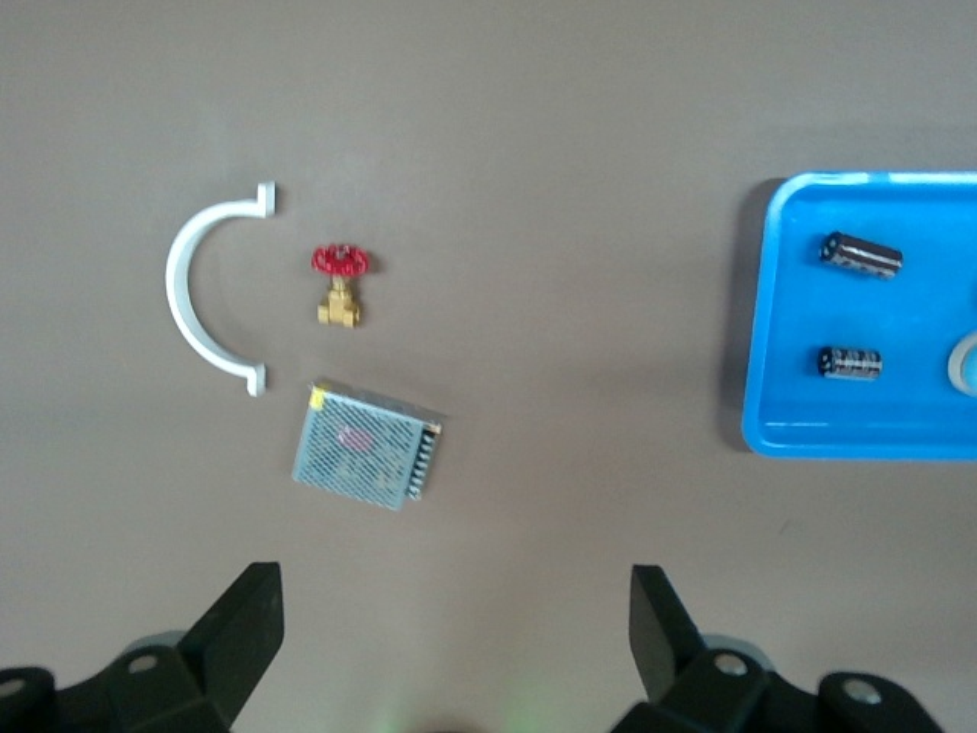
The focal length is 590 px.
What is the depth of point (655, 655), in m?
0.126
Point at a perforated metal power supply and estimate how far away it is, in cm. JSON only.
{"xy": [368, 443], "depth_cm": 57.9}
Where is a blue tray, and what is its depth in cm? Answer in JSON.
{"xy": [910, 316], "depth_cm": 56.4}
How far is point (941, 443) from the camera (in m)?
0.572
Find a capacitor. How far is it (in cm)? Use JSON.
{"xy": [843, 251], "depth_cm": 52.1}
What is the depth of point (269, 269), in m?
0.573
